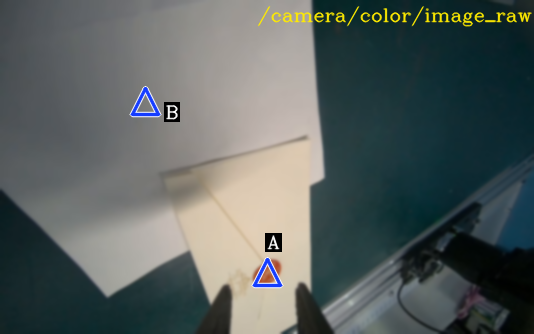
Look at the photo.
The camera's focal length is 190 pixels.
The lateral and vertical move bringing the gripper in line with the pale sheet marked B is 2.5 inches to the left and 3.1 inches up.
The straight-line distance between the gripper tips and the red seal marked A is 3.9 inches.
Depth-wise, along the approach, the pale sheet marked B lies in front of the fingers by 1.8 inches.
